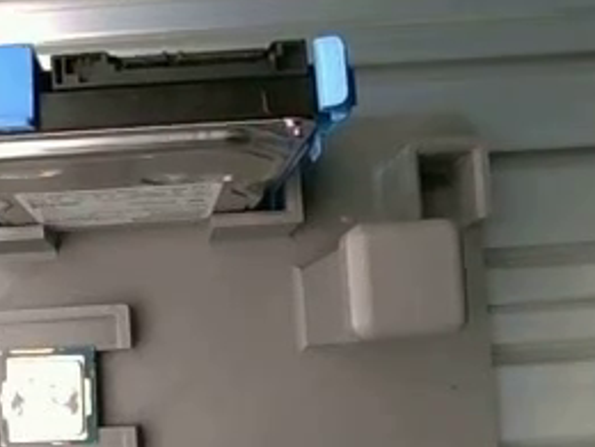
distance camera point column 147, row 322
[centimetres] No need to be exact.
35 cm

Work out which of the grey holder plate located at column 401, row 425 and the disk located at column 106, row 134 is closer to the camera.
The disk

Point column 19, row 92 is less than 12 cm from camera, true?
No

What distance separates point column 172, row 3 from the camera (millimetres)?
381 mm

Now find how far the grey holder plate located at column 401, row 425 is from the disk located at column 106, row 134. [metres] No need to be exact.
0.20 m

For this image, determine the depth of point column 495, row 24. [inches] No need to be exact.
16 in

